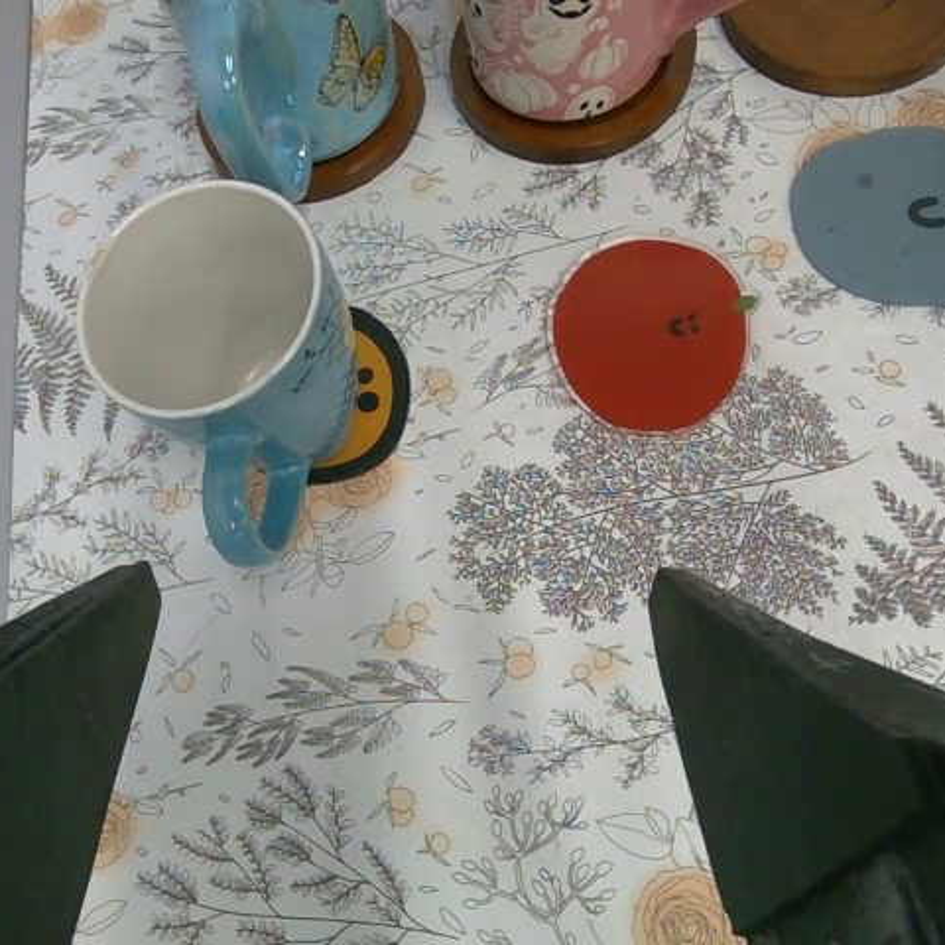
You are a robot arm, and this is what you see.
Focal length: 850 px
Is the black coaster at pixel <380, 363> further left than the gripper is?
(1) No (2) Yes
2
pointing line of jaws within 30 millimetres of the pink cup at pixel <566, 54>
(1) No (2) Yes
1
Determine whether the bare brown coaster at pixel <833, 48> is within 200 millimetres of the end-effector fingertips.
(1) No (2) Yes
1
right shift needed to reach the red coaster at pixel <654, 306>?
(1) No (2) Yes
2
